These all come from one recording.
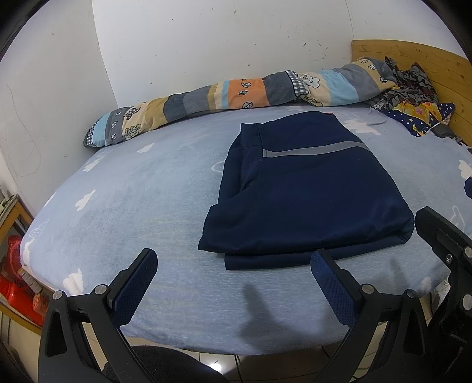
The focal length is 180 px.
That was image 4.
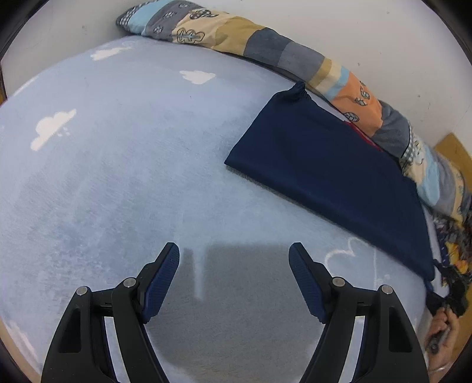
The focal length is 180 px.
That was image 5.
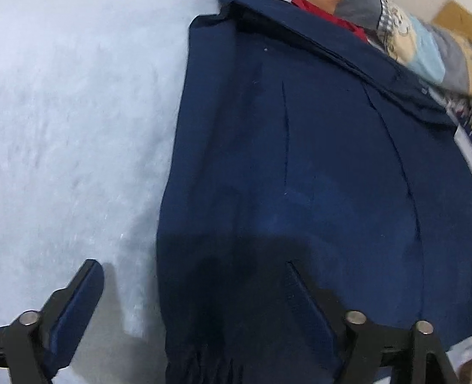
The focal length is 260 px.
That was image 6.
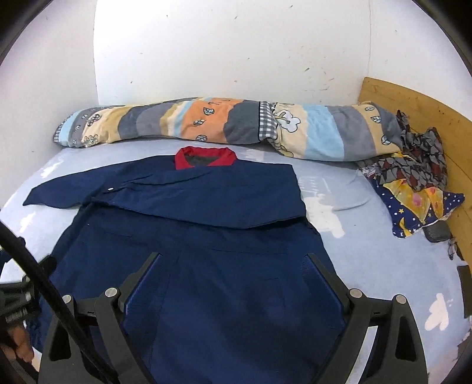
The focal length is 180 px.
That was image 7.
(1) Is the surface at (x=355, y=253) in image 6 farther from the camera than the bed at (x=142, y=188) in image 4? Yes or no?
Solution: no
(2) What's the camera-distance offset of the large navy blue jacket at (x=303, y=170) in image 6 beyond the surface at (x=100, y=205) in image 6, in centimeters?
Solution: approx. 4.0 cm
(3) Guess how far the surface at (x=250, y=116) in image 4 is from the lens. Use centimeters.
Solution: approx. 62.0 cm
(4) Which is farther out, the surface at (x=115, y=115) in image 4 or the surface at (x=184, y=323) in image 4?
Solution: the surface at (x=115, y=115) in image 4
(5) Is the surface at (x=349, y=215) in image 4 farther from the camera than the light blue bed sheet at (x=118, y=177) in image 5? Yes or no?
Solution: yes
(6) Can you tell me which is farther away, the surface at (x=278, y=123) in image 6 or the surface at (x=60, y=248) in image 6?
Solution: the surface at (x=278, y=123) in image 6
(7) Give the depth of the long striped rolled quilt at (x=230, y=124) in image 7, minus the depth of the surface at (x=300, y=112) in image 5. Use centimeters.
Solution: 27.3 cm
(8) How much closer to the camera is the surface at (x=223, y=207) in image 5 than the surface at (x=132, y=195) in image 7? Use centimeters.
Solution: 18.7 cm
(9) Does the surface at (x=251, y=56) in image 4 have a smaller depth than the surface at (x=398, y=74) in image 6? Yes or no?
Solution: no
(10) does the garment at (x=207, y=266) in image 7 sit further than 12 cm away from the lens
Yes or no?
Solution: yes
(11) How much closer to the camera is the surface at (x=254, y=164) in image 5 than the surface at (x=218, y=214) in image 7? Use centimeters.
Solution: 15.3 cm
